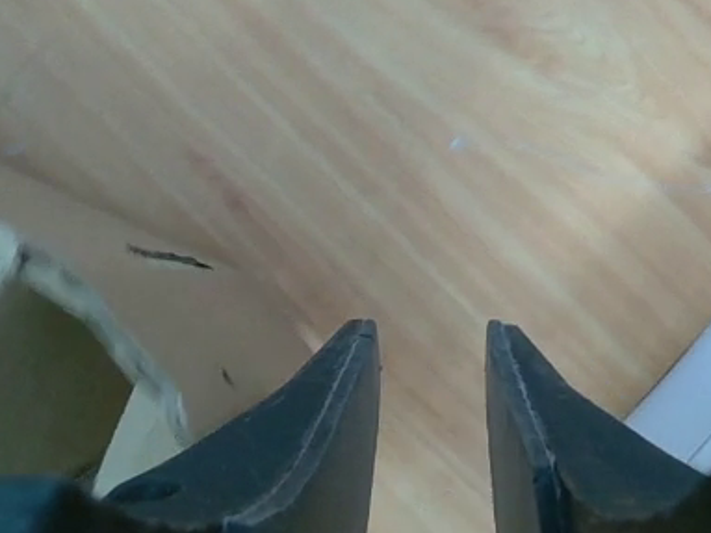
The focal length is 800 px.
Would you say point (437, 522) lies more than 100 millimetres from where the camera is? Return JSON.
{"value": true}
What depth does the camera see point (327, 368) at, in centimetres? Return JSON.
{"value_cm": 12}
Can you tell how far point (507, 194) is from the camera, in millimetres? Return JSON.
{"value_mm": 235}
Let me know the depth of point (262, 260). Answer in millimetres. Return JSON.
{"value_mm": 233}
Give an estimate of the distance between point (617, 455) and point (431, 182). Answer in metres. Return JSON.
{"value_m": 0.16}
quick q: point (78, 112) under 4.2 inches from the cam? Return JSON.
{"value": false}
